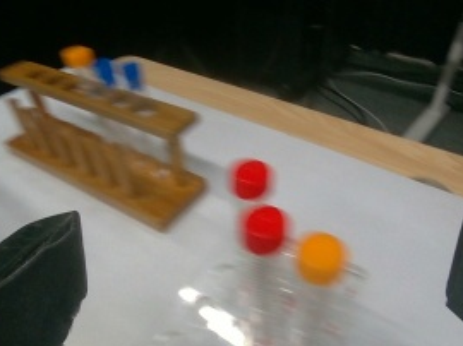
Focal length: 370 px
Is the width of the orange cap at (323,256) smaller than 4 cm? Yep.
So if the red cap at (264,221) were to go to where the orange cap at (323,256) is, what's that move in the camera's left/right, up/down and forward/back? 2.2 cm right, 1.3 cm down, 0.8 cm back.
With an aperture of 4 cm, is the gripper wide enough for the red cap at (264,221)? Yep.
